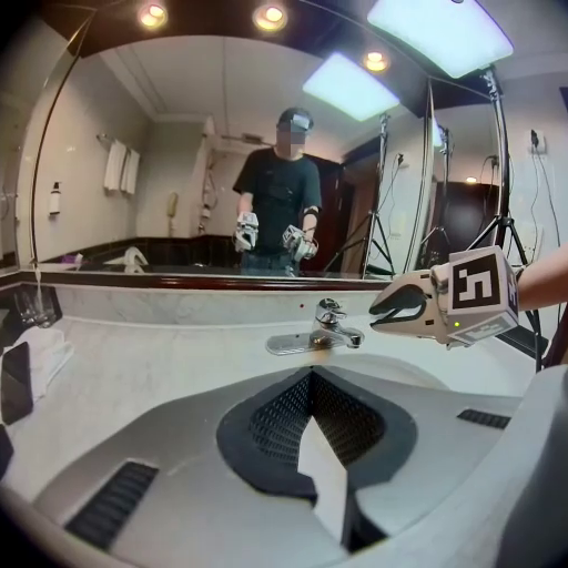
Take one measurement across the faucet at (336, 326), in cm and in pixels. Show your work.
Real span ≈ 8.5 cm
Endpoints: (336, 302), (336, 341)
Span in pixels = 341 - 302 = 39 px
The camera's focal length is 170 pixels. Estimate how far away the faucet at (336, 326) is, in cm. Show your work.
Depth = focal length × real span / span in pixels = 170 × 8.5 / 39 = 37.1 cm
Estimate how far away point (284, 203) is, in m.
0.97
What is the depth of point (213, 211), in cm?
174.9
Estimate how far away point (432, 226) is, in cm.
78.5
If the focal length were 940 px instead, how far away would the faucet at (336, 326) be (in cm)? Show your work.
Depth = focal length × real span / span in pixels = 940 × 8.5 / 39 = 204.9 cm
